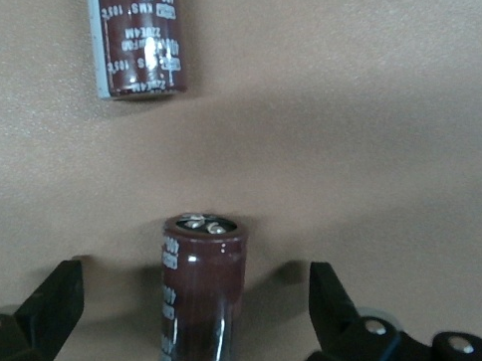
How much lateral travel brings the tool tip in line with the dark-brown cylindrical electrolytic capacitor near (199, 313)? right 4 millimeters
